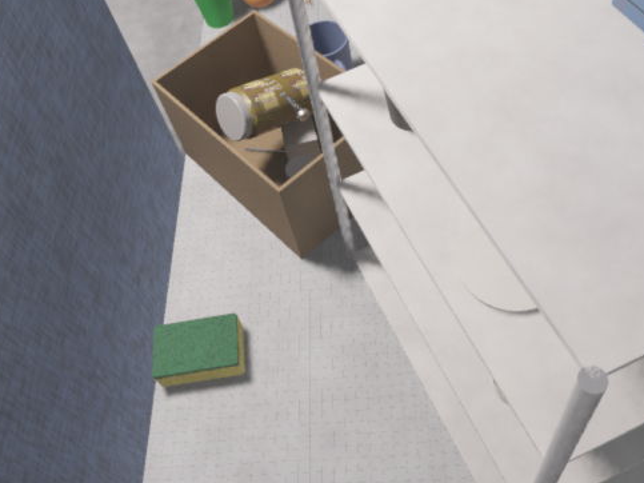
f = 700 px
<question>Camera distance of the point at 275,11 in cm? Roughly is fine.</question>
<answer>132</answer>
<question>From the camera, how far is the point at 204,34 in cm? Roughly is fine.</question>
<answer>132</answer>
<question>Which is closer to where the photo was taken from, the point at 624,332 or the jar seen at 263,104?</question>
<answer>point at 624,332</answer>
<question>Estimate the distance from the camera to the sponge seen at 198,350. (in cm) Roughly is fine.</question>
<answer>93</answer>
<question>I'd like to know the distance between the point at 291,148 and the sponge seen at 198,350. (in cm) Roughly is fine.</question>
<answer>34</answer>
